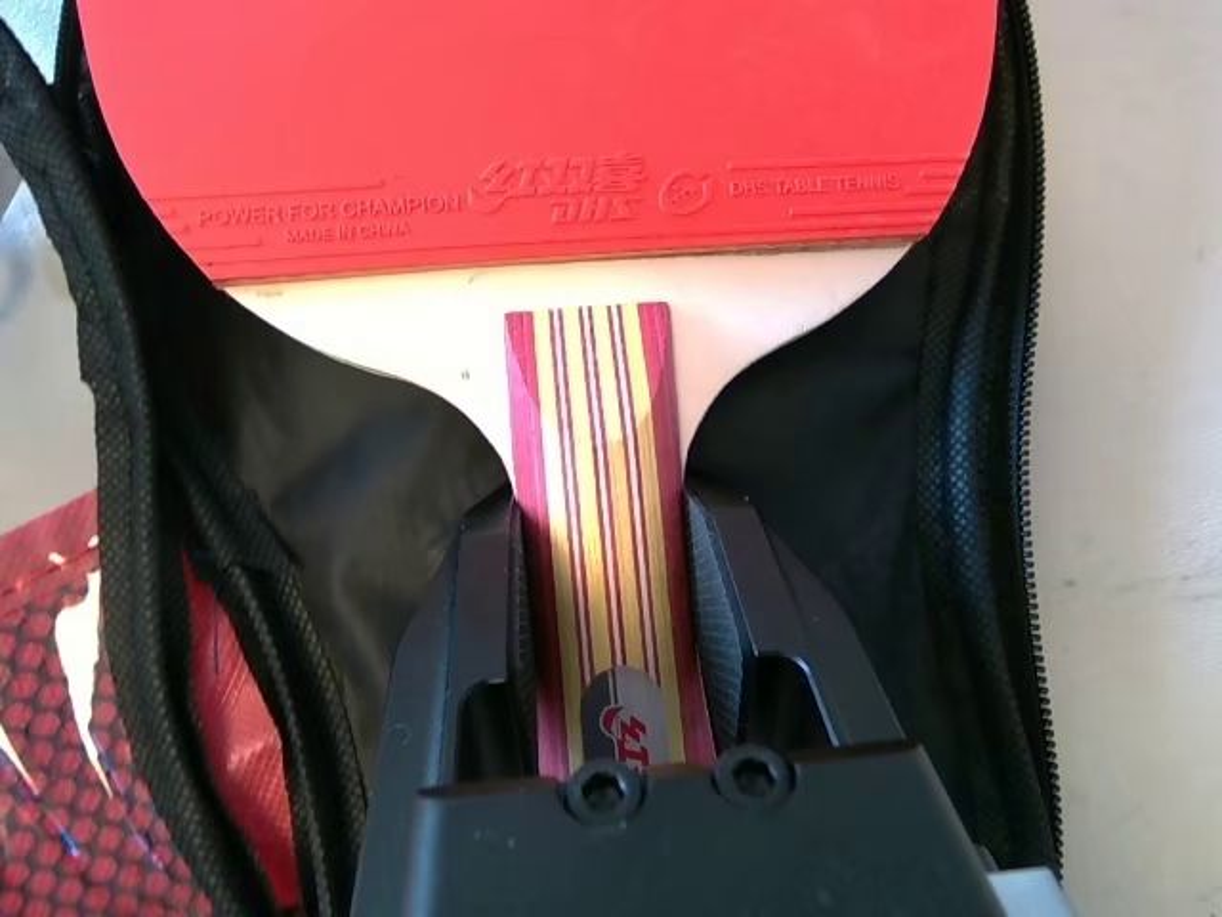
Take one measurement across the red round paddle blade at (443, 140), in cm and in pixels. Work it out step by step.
True span ≈ 12.4 cm
Edges: (115, 140), (972, 140)
Span in pixels = 972 − 115 = 857 px
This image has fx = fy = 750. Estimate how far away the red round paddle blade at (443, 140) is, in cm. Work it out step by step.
Distance = focal length × true span / span in pixels = 750 × 12.4 / 857 = 10.9 cm
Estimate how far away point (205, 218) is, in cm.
10.6
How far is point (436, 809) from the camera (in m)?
0.063
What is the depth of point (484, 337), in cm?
11.3
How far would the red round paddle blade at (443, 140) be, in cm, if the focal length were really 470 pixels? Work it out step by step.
Distance = focal length × true span / span in pixels = 470 × 12.4 / 857 = 6.8 cm
